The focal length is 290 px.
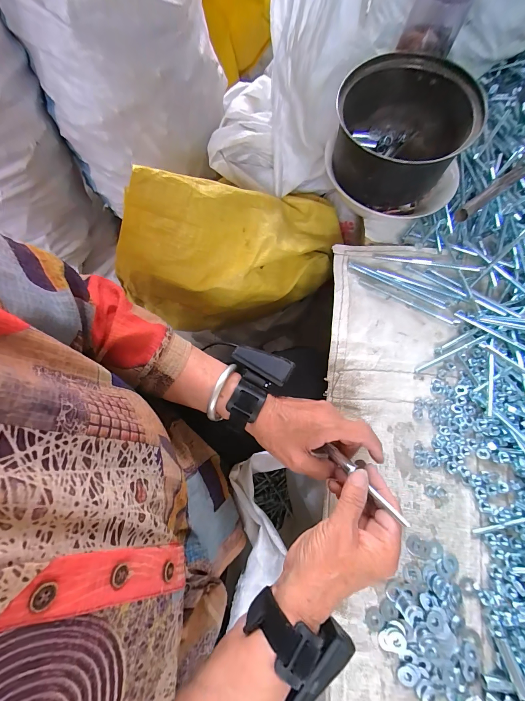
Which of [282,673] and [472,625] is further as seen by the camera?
[472,625]

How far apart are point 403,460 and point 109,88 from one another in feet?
1.921

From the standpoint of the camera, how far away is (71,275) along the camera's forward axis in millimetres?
266

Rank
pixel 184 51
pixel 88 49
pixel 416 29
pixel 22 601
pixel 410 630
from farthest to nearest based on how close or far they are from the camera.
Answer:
pixel 416 29
pixel 184 51
pixel 88 49
pixel 410 630
pixel 22 601

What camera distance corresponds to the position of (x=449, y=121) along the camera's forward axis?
0.428 meters

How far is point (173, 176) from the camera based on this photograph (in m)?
0.345

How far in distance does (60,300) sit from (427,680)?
0.503m

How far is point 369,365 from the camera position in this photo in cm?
37.4

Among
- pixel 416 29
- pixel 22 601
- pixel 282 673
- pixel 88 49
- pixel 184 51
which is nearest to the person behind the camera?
pixel 22 601

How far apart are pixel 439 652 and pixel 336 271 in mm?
452

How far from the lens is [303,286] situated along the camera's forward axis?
1.742ft

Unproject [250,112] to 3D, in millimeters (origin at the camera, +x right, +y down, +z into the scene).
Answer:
(-20, -392, 478)

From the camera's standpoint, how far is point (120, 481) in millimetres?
210

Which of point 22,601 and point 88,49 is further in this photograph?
point 88,49

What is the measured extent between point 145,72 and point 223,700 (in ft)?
2.063

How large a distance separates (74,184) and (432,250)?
607 mm

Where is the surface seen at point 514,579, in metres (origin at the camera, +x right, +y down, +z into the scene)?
(0.275, 0.250, 0.316)

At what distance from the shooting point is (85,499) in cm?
17.8

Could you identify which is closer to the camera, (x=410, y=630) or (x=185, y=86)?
(x=410, y=630)

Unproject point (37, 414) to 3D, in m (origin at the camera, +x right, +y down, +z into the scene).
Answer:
(-0.134, 0.038, 0.173)

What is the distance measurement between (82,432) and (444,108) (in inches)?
23.95

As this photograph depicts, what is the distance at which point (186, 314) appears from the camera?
506 millimetres

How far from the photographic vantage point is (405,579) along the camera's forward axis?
31.7 cm
